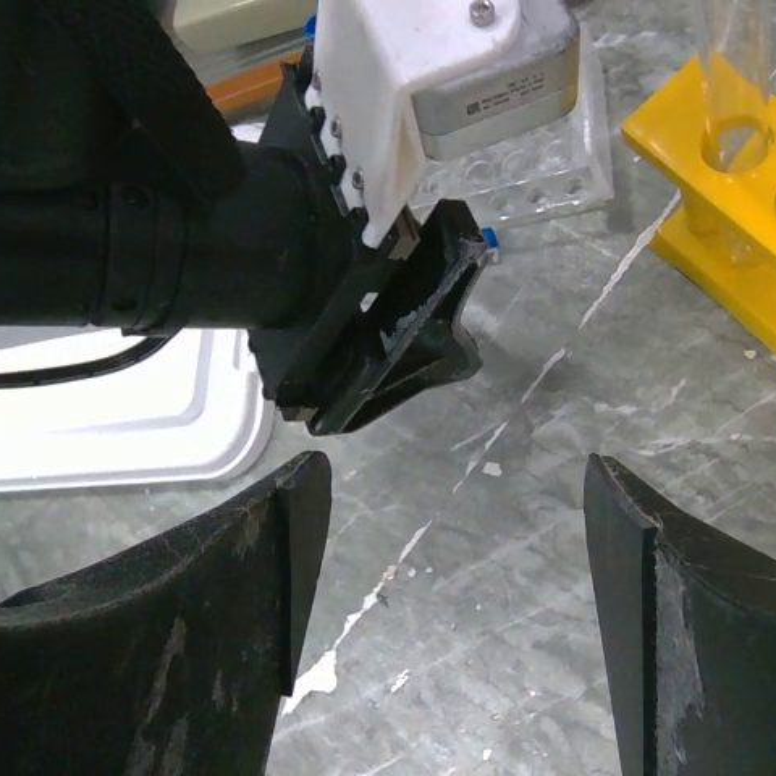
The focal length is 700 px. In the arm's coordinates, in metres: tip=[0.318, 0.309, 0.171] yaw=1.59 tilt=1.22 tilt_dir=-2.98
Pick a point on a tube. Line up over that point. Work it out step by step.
Tube: at (739, 49)
Going straight down, the gripper lands at: (612, 544)
Gap right in the picture ≈ 0.069 m
Gap up in the picture ≈ 0.115 m
Picture right, in the arm's axes = (cos(yaw), sin(yaw)) = (cos(1.59), sin(1.59)) = (-0.019, 1.000)
Picture up, in the arm's axes = (-sin(yaw), cos(yaw)) = (-1.000, -0.019)
Move = gap right · picture right + gap up · picture up = 0.069 · (-0.019, 1.000) + 0.115 · (-1.000, -0.019) = (-0.116, 0.067) m
Target = tip + move = (0.318, 0.309) + (-0.116, 0.067) = (0.202, 0.376) m
Distance to move = √((-0.116)² + 0.067²) = 0.134 m
Lined up before the move (within 0.02 m)? 0.134 ≥ 0.02, so no
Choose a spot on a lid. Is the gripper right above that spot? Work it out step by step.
Lid: at (164, 421)
Going straight down, the gripper lands at: (612, 544)
Gap right in the picture ≈ -0.241 m
Gap up in the picture ≈ 0.075 m
Picture right, in the arm's axes = (cos(yaw), sin(yaw)) = (cos(1.59), sin(1.59)) = (-0.019, 1.000)
Picture up, in the arm's axes = (-sin(yaw), cos(yaw)) = (-1.000, -0.019)
Move = gap right · picture right + gap up · picture up = -0.241 · (-0.019, 1.000) + 0.075 · (-1.000, -0.019) = (-0.070, -0.242) m
Target = tip + move = (0.318, 0.309) + (-0.070, -0.242) = (0.248, 0.067) m
Distance to move = √((-0.070)² + (-0.242)²) = 0.252 m
Lined up (within 0.02 m)? 0.252 ≥ 0.02, so no
